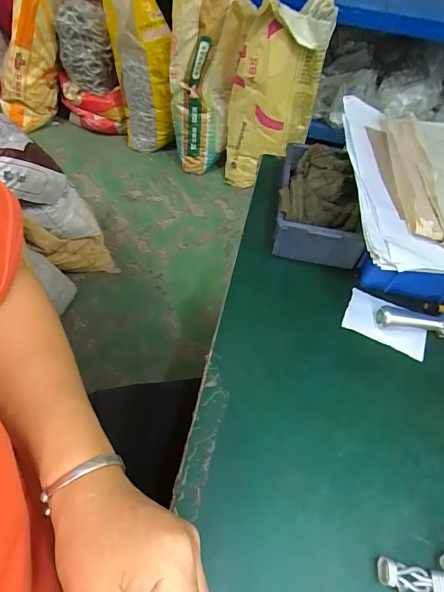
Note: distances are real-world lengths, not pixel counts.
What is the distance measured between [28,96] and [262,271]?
2.159m

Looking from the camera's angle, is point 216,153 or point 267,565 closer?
point 267,565

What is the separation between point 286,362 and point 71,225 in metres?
1.050

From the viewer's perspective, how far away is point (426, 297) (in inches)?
15.51

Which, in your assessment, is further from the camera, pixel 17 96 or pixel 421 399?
pixel 17 96

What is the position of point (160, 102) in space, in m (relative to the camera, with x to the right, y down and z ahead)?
(-0.263, -0.828, 1.666)

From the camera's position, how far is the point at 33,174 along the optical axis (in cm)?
104.7

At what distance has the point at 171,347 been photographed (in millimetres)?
1180

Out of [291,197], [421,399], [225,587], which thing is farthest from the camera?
[291,197]

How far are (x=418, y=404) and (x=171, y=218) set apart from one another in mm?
1318

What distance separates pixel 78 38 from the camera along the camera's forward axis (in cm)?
196.3

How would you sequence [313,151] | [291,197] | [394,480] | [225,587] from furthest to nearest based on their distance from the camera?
[313,151] → [291,197] → [394,480] → [225,587]

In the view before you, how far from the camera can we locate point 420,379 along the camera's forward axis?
1.157 feet

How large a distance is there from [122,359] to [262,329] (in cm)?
88.3

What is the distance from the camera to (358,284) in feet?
1.335

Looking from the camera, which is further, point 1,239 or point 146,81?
point 146,81

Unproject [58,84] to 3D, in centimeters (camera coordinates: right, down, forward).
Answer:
(-85.3, -110.0, 201.1)

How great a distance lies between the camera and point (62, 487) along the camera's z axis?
0.703 ft

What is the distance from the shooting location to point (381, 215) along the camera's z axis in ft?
1.079

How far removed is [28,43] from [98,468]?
2330 millimetres

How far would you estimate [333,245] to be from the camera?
0.390m

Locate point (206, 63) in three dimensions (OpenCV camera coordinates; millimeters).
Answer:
(-56, -809, 1363)

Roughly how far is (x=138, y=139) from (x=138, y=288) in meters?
0.877
